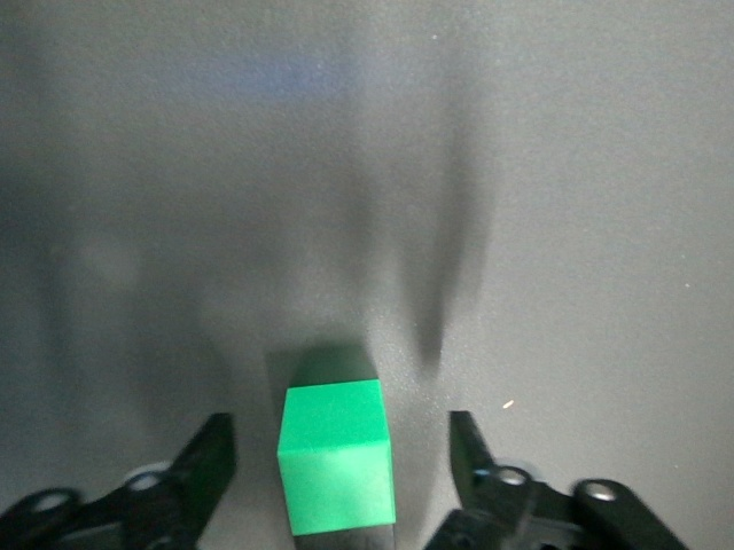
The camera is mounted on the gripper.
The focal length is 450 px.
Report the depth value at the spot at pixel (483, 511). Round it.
About 9cm
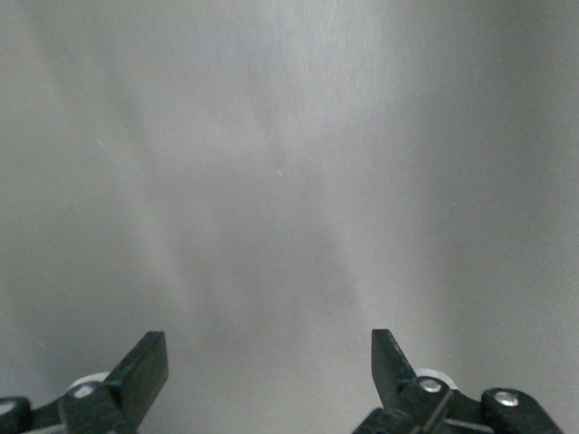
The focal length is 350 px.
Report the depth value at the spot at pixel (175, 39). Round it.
About 24cm
